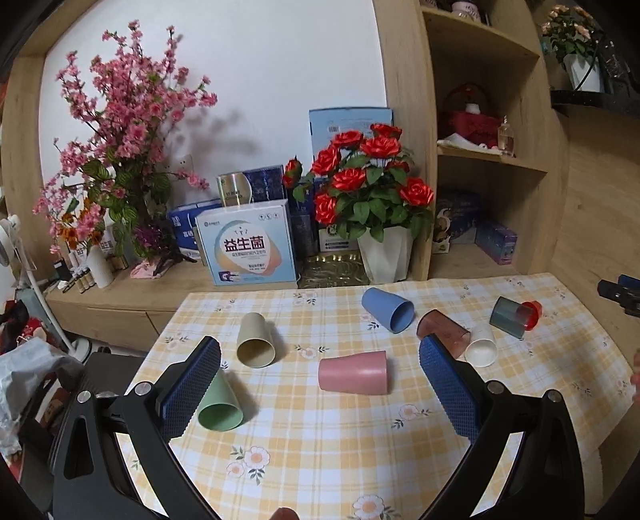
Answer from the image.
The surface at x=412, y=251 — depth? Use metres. 0.643 metres
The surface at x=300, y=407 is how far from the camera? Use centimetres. 34.3 centimetres
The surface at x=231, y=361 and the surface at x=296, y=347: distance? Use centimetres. 13.2 centimetres
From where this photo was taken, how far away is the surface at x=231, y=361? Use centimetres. 43.4 centimetres
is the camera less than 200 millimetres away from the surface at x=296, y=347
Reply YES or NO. NO
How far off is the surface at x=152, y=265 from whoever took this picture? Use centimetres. 87.7 centimetres
